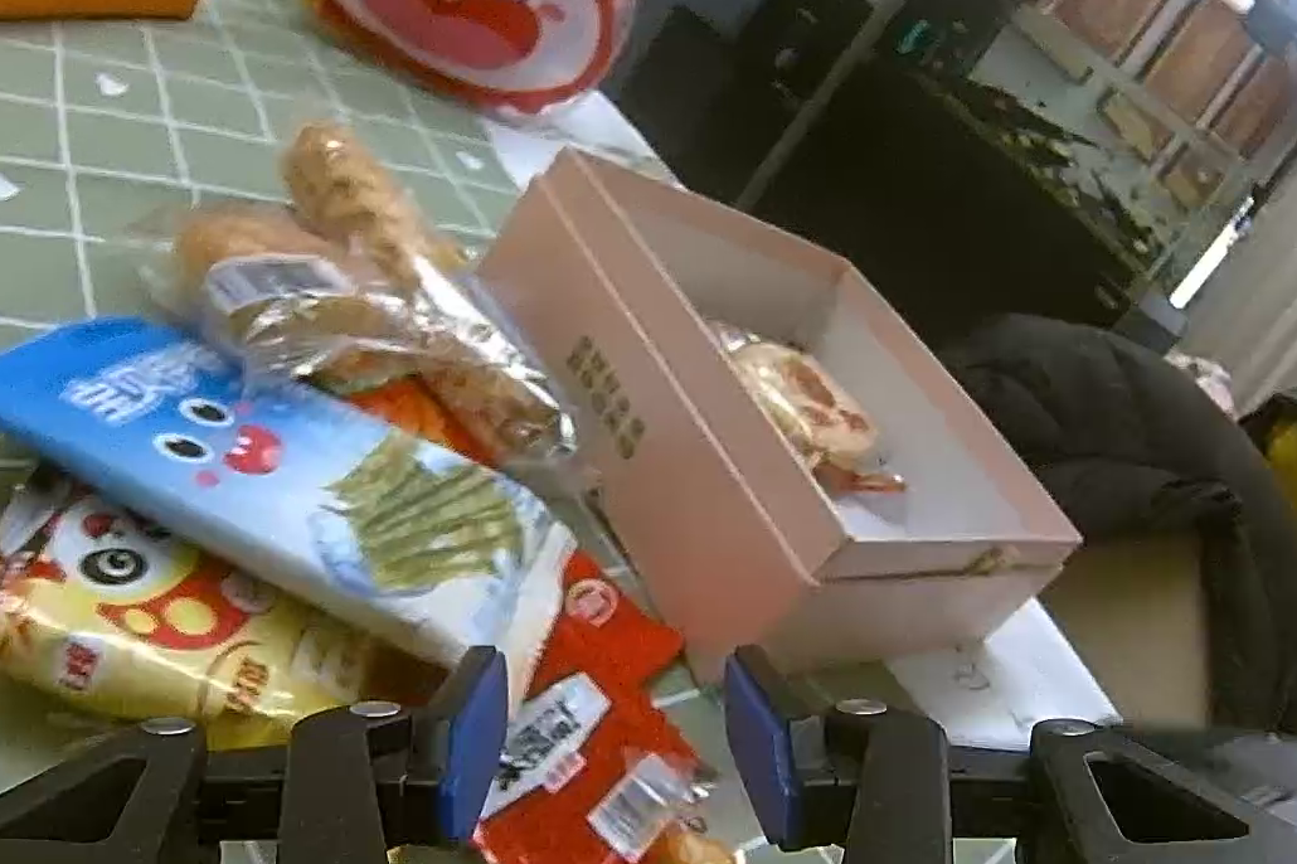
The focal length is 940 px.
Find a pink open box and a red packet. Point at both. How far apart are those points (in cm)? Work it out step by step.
Pink open box: at (737, 515), depth: about 27.1 cm
Red packet: at (598, 742), depth: about 22.5 cm
Gap across the image: about 6.6 cm
Depth gap = 27.1 - 22.5 = 4.6 cm
Straight-line distance = sqrt(gap across the image^2 + depth gap^2) = sqrt(6.6^2 + 4.6^2) = 8.0 cm
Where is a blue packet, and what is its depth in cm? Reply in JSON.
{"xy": [258, 477], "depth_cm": 19.1}
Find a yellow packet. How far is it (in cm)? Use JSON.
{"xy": [145, 629], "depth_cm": 16.1}
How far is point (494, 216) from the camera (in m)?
0.455
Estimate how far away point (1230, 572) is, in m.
0.616
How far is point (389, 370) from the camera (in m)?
0.265
